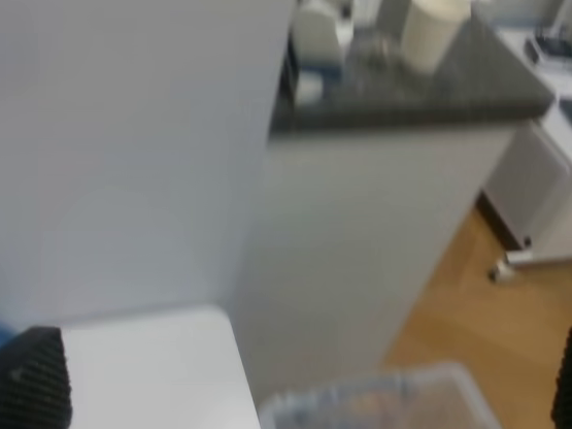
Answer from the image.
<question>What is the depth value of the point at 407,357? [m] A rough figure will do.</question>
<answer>1.83 m</answer>
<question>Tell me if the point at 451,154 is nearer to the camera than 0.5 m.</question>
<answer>no</answer>
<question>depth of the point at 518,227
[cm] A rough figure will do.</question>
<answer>216 cm</answer>
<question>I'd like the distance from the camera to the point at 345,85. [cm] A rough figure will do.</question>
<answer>71 cm</answer>
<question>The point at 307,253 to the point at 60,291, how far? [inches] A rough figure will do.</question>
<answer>13 in</answer>
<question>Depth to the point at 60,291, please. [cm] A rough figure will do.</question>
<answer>70 cm</answer>
